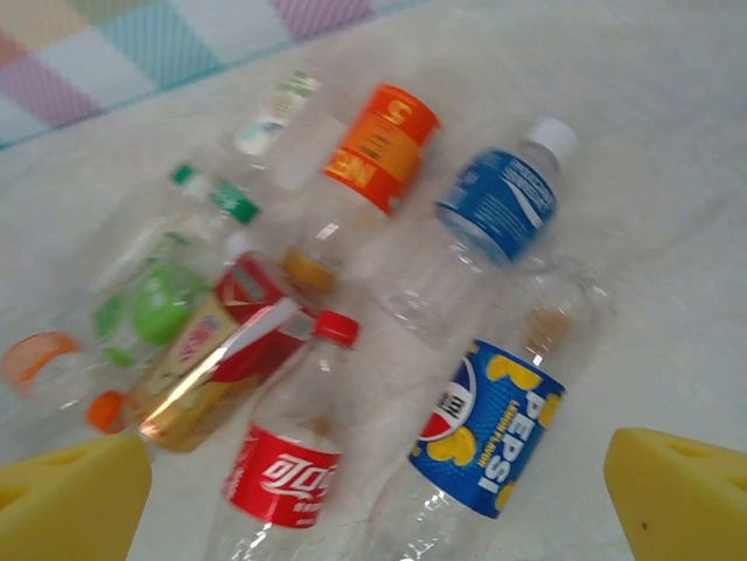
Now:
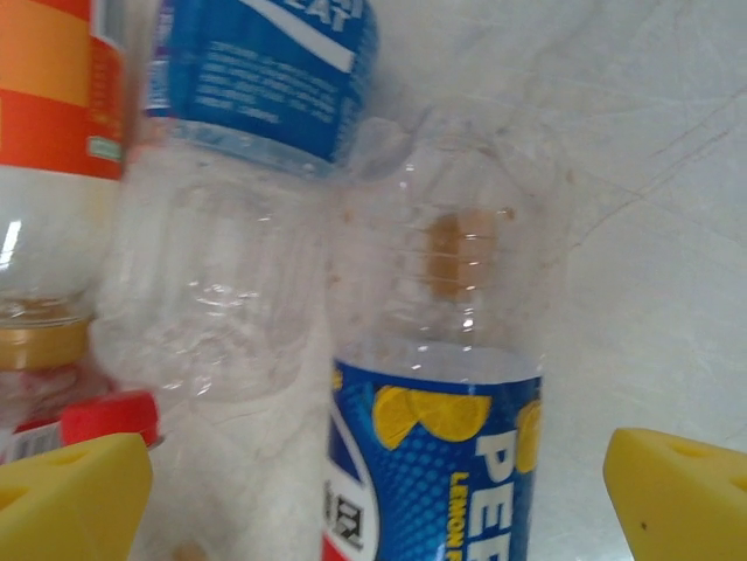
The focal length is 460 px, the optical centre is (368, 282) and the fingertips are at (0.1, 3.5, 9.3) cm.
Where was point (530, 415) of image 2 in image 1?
[553, 401]
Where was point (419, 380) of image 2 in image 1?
[516, 357]
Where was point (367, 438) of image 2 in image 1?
[481, 373]
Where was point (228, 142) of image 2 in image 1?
[473, 232]
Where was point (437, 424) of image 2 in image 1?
[515, 378]
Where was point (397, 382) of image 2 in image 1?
[505, 355]
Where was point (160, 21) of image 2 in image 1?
[468, 175]
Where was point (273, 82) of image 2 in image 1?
[506, 220]
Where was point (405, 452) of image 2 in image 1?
[496, 383]
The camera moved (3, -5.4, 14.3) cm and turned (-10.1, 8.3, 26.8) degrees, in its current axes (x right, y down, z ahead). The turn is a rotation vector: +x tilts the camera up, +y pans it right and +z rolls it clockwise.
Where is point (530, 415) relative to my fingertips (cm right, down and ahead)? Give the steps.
In image 1: (553, 401)
Lens distortion: small
Corrected for the turn = (553, 401) rotated by (10.1, -8.3, -26.8) degrees = (493, 242)
Parallax in y = 242 − 415 = -173 px
Pixels from centre = 242 − 282 = -40 px
Depth = (focal length × move down − pixels from centre × move ahead) ÷ parallax = (460 × (-5.4) − (-40) × 14.3) ÷ (-173) = (-2484 − (-572)) ÷ (-173) = -1912 ÷ (-173) = 11.1 cm
Right of the camera = (x − centre x) × depth ÷ focal length = (530 − 368) × 11.1 ÷ 460 = 3.9 cm
Down from the camera = (y − centre y) × depth ÷ focal length = (415 − 282) × 11.1 ÷ 460 = 3.2 cm
From the fingertips = (right, down, depth) − fingertips = (3.9, 3.2, 11.1) − (0.1, 3.5, 9.3) = (3.8, -0.3, 1.8) cm
Between the fingers? no
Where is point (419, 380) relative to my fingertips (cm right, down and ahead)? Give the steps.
In image 1: (516, 357)
Lens distortion: small
Corrected for the turn = (516, 357) rotated by (10.1, -8.3, -26.8) degrees = (446, 220)
Parallax in y = 220 − 380 = -160 px
Pixels from centre = 220 − 282 = -62 px
Depth = (focal length × move down − pixels from centre × move ahead) ÷ parallax = (460 × (-5.4) − (-62) × 14.3) ÷ (-160) = (-2484 − (-886.6)) ÷ (-160) = -1597.4 ÷ (-160) = 10.0 cm
Right of the camera = (x − centre x) × depth ÷ focal length = (419 − 368) × 10.0 ÷ 460 = 1.1 cm
Down from the camera = (y − centre y) × depth ÷ focal length = (380 − 282) × 10.0 ÷ 460 = 2.1 cm
From the fingertips = (right, down, depth) − fingertips = (1.1, 2.1, 10.0) − (0.1, 3.5, 9.3) = (1.0, -1.4, 0.7) cm
Between the fingers? maybe
